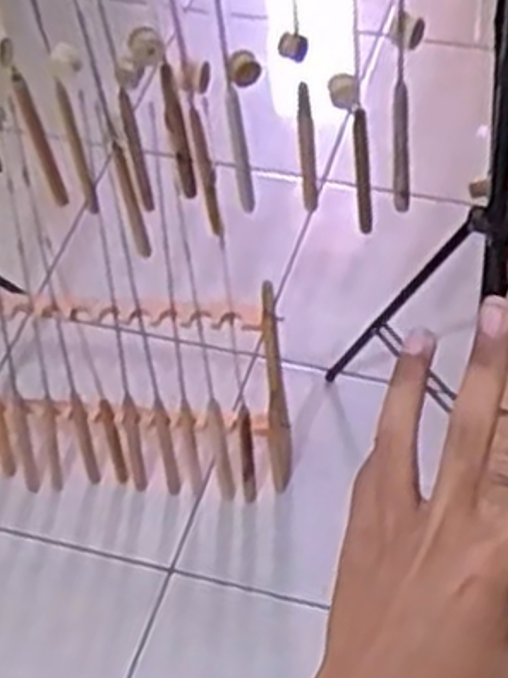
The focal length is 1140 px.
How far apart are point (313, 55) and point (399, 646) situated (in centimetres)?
87.3

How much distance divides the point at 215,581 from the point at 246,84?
2.223 ft

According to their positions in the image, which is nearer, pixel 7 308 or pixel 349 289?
pixel 7 308

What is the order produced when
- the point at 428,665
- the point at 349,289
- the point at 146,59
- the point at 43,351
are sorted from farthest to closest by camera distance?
the point at 349,289 > the point at 43,351 > the point at 146,59 > the point at 428,665

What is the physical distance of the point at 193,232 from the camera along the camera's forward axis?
1.414m

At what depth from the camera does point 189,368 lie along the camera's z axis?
1538 mm

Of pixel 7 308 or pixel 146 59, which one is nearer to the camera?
pixel 146 59

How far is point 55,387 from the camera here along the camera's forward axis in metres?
1.593

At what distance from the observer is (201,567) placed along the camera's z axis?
1.609 metres

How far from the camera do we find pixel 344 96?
48.66 inches

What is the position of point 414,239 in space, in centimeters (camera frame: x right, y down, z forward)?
(24.8, -15.0, 179.3)

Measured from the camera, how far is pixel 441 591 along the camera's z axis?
42.0cm

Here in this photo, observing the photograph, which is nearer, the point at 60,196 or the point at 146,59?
the point at 146,59

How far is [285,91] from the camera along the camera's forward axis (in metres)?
1.231

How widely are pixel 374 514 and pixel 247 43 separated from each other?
834 millimetres

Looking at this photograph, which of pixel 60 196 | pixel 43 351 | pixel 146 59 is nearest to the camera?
pixel 146 59

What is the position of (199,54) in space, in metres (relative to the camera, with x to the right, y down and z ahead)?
(-0.054, -0.284, 1.220)

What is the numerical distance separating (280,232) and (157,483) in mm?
449

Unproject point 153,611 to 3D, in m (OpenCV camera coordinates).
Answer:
(-0.137, 0.370, 1.527)

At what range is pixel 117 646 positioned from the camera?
150.3cm

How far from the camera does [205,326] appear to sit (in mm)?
1504

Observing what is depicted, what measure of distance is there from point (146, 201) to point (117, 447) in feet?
1.333

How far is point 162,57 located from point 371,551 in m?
0.869
